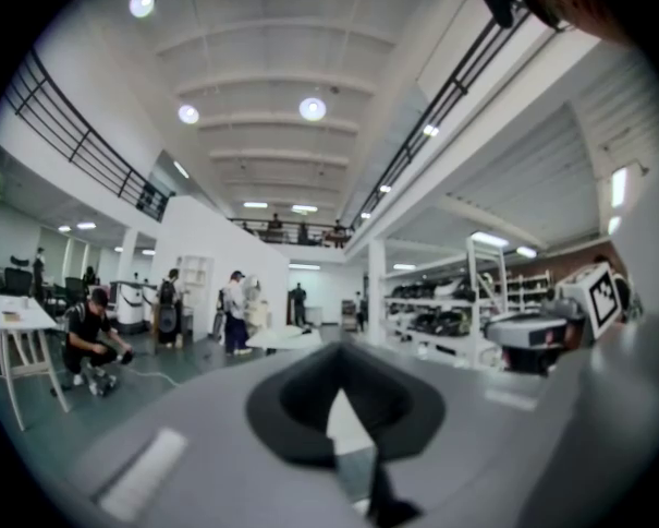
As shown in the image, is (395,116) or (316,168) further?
(316,168)

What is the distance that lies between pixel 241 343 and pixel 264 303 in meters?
0.989

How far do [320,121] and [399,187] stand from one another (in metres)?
4.120

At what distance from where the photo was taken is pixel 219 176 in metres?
6.118

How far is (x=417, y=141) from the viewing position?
1955mm

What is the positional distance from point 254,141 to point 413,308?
7.006 meters

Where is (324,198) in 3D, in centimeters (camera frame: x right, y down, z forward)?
(-29.0, -331.3, 785.4)

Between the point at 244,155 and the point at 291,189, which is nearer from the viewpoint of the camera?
the point at 244,155

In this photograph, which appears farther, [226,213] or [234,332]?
[226,213]

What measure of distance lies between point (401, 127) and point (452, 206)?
3194 mm

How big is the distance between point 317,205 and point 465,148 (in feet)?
25.324

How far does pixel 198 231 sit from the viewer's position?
357.3 cm

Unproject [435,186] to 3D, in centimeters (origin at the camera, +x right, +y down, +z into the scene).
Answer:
(111.6, -83.3, 144.5)

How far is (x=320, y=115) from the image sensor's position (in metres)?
2.798

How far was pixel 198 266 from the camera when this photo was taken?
133.40 inches

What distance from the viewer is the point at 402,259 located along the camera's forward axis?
524.2cm

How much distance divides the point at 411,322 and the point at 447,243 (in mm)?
2988

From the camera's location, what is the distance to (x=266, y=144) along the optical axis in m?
4.988

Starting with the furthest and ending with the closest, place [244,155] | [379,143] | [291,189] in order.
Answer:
[291,189]
[244,155]
[379,143]

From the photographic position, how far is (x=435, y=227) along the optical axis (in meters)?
3.023

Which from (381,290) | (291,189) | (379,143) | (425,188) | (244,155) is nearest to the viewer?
(425,188)

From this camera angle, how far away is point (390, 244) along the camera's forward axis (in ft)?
12.152

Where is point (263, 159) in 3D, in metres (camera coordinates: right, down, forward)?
(-2.622, -4.046, 5.520)
